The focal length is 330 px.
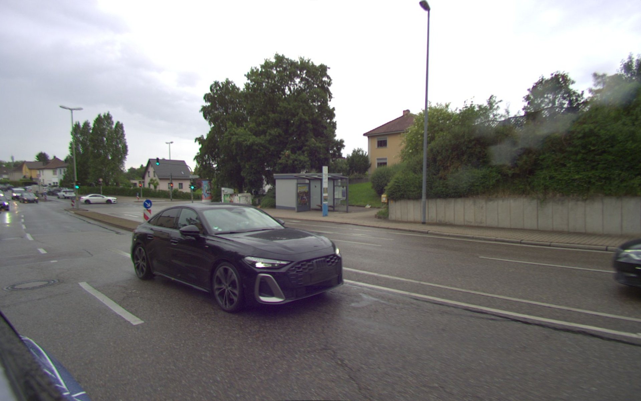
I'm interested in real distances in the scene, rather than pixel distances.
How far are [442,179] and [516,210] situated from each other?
363 cm

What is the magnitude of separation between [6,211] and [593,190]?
4886 centimetres

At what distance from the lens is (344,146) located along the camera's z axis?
3610 centimetres

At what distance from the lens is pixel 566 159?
12.3 meters

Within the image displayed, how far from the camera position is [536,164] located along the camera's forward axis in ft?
43.1

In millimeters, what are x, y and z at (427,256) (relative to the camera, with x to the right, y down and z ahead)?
(3068, 1512, 9119)

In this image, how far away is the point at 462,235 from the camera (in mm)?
13672

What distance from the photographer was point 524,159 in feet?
43.1

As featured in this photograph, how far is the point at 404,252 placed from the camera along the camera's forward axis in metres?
9.95

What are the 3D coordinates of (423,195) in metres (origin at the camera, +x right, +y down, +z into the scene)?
(5.46, -0.20, 16.88)

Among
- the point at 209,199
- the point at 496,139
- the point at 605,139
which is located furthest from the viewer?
the point at 209,199

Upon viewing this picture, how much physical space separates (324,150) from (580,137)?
26028 mm

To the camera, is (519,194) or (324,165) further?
(324,165)

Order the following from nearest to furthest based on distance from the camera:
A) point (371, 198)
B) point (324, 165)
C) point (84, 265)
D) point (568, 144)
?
point (84, 265) < point (568, 144) < point (371, 198) < point (324, 165)

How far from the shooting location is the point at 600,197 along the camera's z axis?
11488 mm

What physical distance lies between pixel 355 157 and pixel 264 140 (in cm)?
1543

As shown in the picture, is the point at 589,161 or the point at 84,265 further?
the point at 589,161

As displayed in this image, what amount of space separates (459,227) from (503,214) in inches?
80.9

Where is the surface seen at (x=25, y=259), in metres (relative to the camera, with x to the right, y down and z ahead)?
(-7.85, 1.58, 9.01)

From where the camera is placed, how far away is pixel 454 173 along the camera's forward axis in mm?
15631

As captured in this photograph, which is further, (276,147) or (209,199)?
(209,199)

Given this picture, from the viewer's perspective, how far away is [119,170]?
70.7m

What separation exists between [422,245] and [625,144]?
23.5 ft
